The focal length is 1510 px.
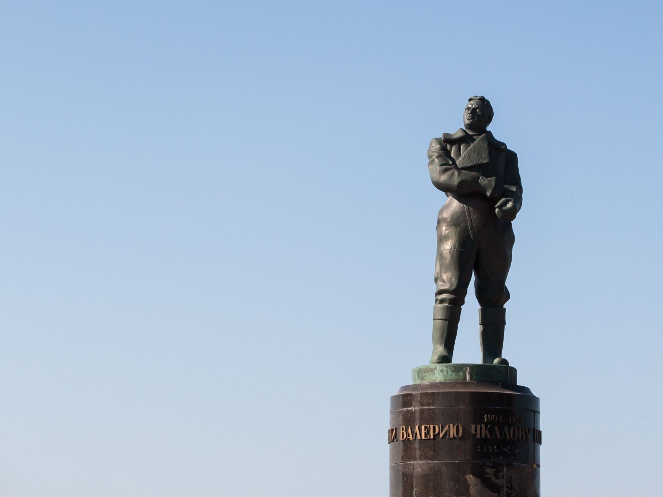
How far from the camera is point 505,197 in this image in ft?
76.4

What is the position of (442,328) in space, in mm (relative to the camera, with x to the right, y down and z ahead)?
(1704, 1225, 23192)

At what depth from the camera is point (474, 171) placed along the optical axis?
76.6ft

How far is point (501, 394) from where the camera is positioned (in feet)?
72.9

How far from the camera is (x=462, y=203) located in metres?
23.4

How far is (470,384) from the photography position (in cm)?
2247

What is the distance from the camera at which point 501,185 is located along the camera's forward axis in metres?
23.4

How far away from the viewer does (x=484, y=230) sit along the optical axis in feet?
76.5

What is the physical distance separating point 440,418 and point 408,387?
884 millimetres

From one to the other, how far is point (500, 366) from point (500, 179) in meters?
2.91

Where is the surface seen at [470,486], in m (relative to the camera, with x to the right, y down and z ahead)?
(2.01, 3.44, 21.82)

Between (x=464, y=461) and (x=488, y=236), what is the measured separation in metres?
3.60

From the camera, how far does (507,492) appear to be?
71.9 feet

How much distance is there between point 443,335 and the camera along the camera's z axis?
23.2 metres

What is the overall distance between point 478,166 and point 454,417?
13.1 feet

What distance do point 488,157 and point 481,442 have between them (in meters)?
4.50

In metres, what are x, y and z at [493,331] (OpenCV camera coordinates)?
(2.51, 1.29, 23.42)

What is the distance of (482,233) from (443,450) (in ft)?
11.5
